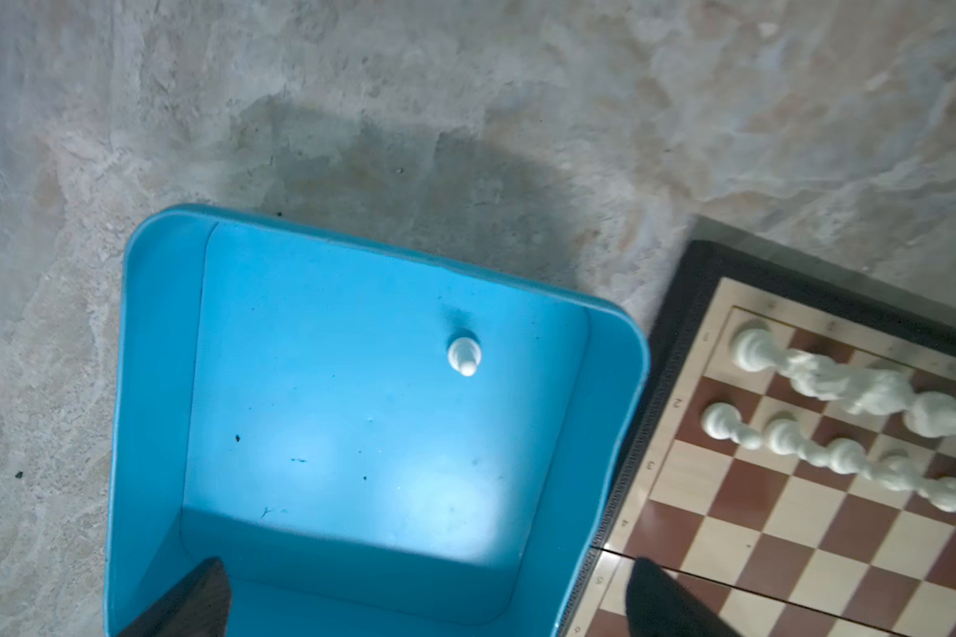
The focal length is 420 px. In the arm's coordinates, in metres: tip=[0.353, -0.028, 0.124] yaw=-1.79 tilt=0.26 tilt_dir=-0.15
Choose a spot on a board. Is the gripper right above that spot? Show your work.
Board: at (868, 586)
Going straight down, the gripper lands at: (426, 397)
Gap right in the image ≈ 0.231 m
Gap up in the image ≈ -0.092 m
Image right, in the arm's axes = (cos(yaw), sin(yaw)) = (cos(-1.79), sin(-1.79)) = (-0.217, -0.976)
Image up, in the arm's axes = (-sin(yaw), cos(yaw)) = (0.976, -0.217)
Move = gap right * image right + gap up * image up = 0.231 * (-0.217, -0.976) + (-0.092) * (0.976, -0.217) = (-0.140, -0.205) m
Goal = tip + move = (0.353, -0.028) + (-0.140, -0.205) = (0.213, -0.233) m
Length of the move = sqrt((-0.140)^2 + (-0.205)^2) = 0.248 m
Lined up (within 0.02 m)? 0.248 >= 0.02, so no
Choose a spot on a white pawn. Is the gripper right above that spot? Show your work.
White pawn: at (724, 425)
Going straight down, the gripper lands at: (426, 397)
Gap right in the image ≈ 0.135 m
Gap up in the image ≈ -0.005 m
Image right, in the arm's axes = (cos(yaw), sin(yaw)) = (cos(-1.79), sin(-1.79)) = (-0.217, -0.976)
Image up, in the arm's axes = (-sin(yaw), cos(yaw)) = (0.976, -0.217)
Move = gap right * image right + gap up * image up = 0.135 * (-0.217, -0.976) + (-0.005) * (0.976, -0.217) = (-0.034, -0.131) m
Goal = tip + move = (0.353, -0.028) + (-0.034, -0.131) = (0.319, -0.159) m
Length of the move = sqrt((-0.034)^2 + (-0.131)^2) = 0.135 m
Lined up (within 0.02 m)? 0.135 >= 0.02, so no
